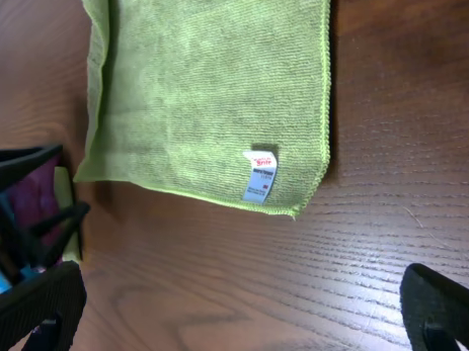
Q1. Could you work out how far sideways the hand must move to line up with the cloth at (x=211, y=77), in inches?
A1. left by 0.8

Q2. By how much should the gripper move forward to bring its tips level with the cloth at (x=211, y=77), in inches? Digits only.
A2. 7.0

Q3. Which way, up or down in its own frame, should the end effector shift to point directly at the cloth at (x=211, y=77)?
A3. up

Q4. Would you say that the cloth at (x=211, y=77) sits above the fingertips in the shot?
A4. yes

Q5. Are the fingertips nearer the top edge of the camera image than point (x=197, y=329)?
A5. yes

